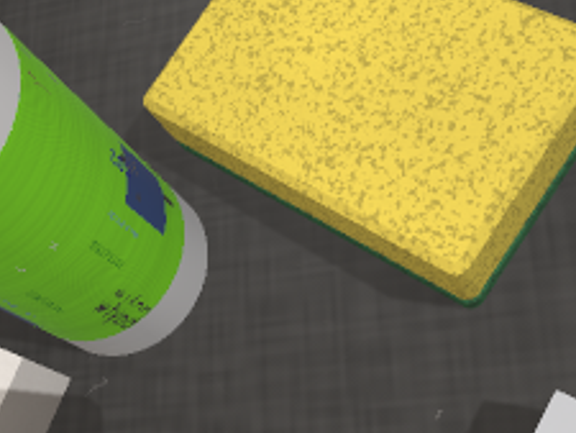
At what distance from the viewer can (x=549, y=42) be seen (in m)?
0.200

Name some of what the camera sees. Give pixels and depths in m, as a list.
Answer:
- sponge (387, 101): 0.207 m

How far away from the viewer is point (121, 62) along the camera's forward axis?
27.0 cm

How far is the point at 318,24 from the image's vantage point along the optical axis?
0.723 ft

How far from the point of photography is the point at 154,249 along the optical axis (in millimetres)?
210

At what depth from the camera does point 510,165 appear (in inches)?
7.57

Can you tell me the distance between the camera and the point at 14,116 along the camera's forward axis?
0.160 meters
